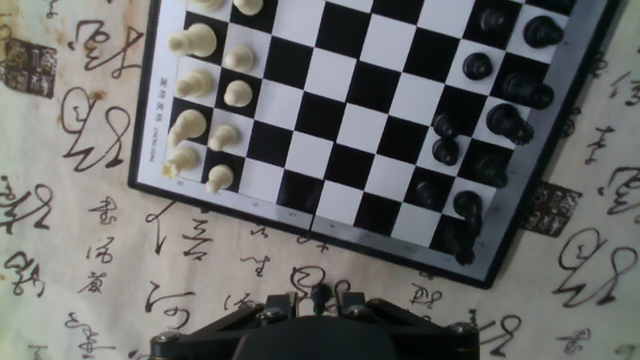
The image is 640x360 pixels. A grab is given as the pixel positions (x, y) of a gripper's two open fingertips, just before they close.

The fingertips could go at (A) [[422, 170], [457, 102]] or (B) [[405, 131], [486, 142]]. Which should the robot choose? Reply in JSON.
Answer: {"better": "A", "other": "blocked"}

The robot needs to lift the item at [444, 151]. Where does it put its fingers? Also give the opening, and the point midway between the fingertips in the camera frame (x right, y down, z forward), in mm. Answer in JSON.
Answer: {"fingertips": [[418, 142], [472, 143]], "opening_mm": 27, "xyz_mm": [63, -17, 234]}

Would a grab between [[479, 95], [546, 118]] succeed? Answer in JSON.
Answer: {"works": true}

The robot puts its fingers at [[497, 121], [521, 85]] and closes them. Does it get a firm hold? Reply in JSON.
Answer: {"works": false, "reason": "too_narrow"}

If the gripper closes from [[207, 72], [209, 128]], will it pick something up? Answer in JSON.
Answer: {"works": false, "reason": "misses"}

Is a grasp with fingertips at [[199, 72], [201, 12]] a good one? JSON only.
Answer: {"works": true}

